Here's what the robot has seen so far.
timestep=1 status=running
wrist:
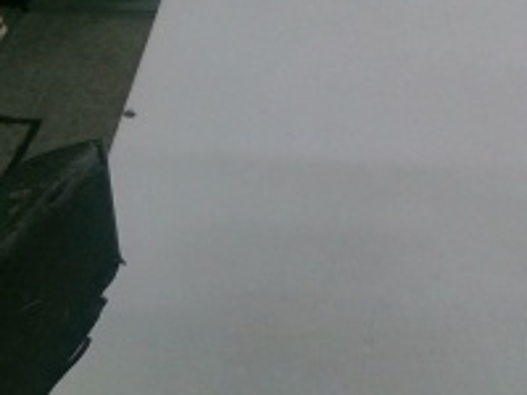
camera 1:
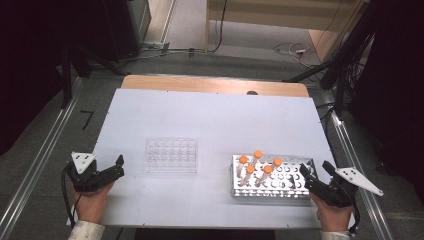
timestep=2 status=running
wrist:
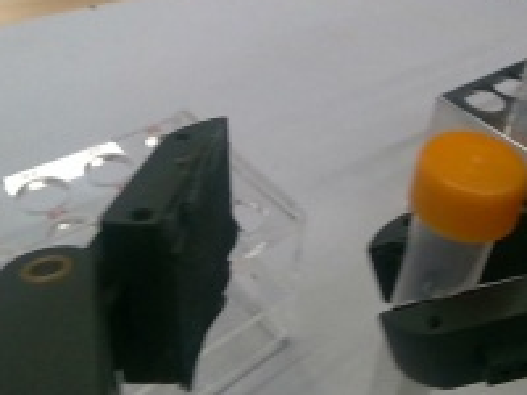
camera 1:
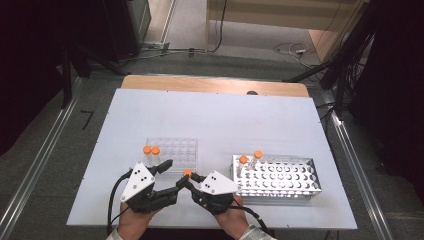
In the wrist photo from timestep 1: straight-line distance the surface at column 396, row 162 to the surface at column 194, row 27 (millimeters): 102
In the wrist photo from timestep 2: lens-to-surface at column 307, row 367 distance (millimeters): 239
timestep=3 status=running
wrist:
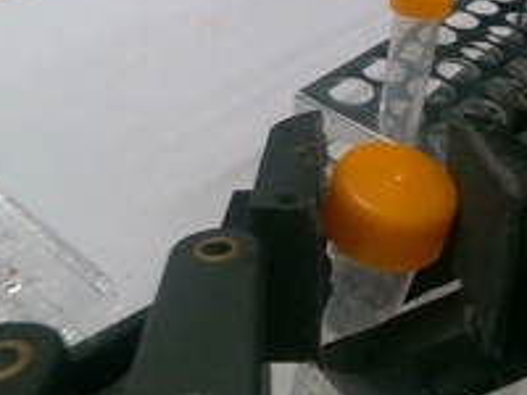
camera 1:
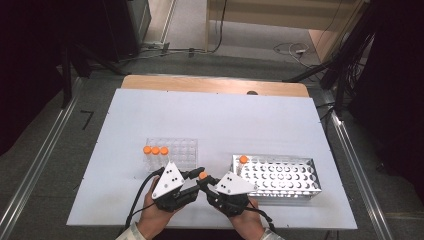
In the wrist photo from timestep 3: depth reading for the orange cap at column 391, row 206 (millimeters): 90
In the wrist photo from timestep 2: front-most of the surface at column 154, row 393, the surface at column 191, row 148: surface at column 191, row 148
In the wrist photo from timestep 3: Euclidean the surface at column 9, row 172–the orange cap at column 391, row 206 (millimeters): 260
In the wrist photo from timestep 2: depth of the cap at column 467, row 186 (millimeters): 107
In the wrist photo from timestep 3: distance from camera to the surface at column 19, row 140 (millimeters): 322
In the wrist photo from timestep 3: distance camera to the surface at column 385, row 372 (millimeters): 104
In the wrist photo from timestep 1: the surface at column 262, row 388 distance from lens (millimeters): 143
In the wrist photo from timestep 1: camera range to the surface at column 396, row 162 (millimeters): 183
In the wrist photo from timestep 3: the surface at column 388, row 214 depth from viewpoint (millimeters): 90
